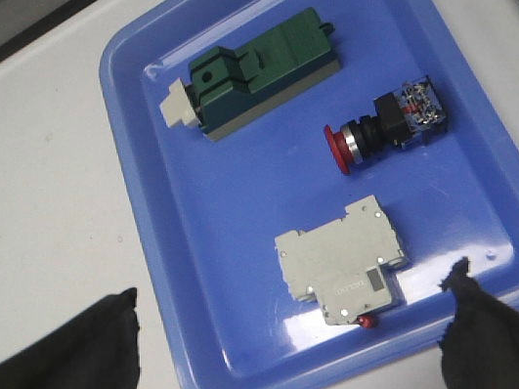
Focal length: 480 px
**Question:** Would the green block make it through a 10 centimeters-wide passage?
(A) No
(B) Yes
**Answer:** B

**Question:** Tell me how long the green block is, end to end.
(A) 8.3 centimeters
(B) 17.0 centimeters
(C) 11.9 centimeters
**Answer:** C

